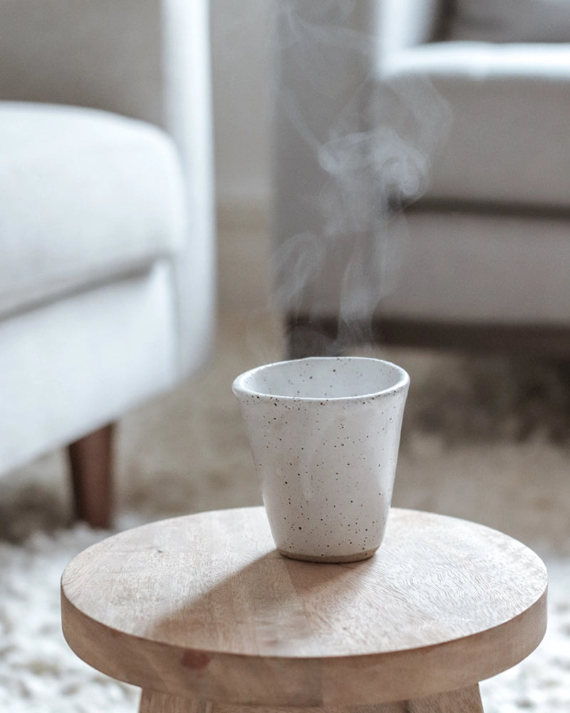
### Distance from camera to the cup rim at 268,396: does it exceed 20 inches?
yes

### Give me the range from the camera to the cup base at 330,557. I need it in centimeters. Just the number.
88.0

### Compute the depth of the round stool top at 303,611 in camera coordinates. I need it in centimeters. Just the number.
80.3

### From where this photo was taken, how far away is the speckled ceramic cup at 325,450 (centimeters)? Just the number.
85.8

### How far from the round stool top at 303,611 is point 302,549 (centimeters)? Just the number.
7.9

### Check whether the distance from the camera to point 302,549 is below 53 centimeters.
no

